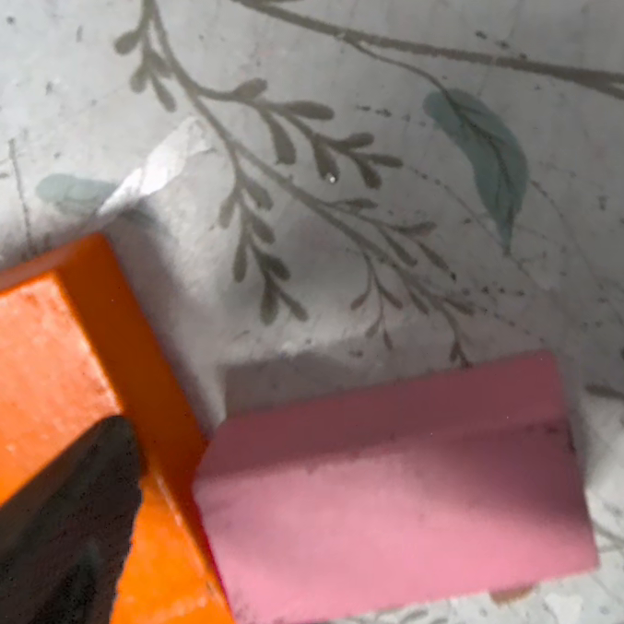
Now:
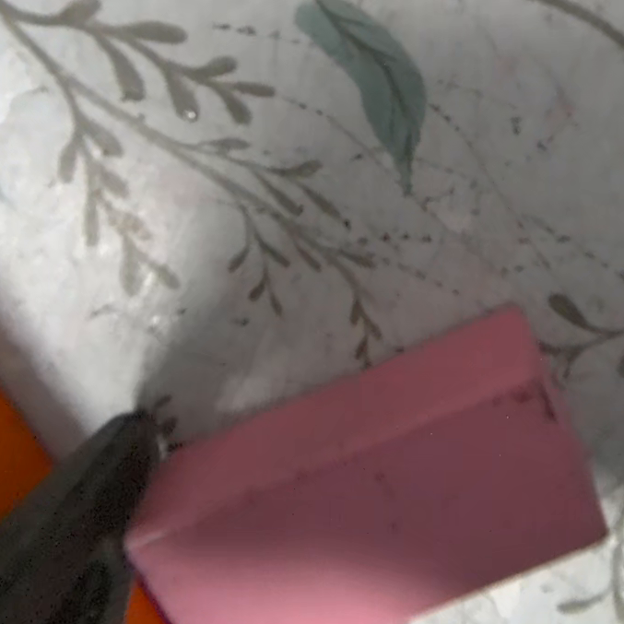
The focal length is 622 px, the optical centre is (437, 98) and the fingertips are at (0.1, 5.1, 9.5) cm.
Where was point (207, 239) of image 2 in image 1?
[335, 281]
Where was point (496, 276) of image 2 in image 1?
[577, 329]
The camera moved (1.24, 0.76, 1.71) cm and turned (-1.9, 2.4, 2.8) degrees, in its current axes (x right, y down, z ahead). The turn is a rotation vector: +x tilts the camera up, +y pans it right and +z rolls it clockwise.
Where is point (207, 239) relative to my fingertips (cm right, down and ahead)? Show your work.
Same point in image 1: (335, 281)
Lens distortion: small
With the camera's turn undone = (335, 281) rotated by (1.9, -2.4, -2.8) degrees = (318, 265)
Disparity in x = 318 − 207 = 111 px
Pixels from centre = 318 − 437 = -119 px
Depth = (focal length × move right − pixels from centre × move ahead) / disparity = (622 × 1.24 − (-119) × 1.71) / 111 = (771.28 − (-203.49)) / 111 = 974.77 / 111 = 8.8 cm
Right of the camera ≈ -3.2 cm
Down from the camera ≈ 1.8 cm
From the fingertips = (right, down, depth) − fingertips = (-3.2, 1.8, 8.8) − (0.1, 5.1, 9.5) = (-3.3, -3.3, -0.7) cm
Between the fingers? no
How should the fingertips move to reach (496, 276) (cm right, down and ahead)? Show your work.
Same point in image 1: (577, 329)
Lens distortion: small
With the camera's turn undone = (577, 329) rotated by (1.9, -2.4, -2.8) degrees = (559, 298)
Disparity in x = 559 − 496 = 63 px
Pixels from centre = 559 − 437 = 122 px
Depth = (focal length × move right − pixels from centre × move ahead) / disparity = (622 × 1.24 − 122 × 1.71) / 63 = (771.28 − 208.62) / 63 = 562.66 / 63 = 8.9 cm
Right of the camera ≈ 0.8 cm
Down from the camera ≈ 2.4 cm
From the fingertips = (right, down, depth) − fingertips = (0.8, 2.4, 8.9) − (0.1, 5.1, 9.5) = (0.7, -2.7, -0.6) cm
Between the fingers? no
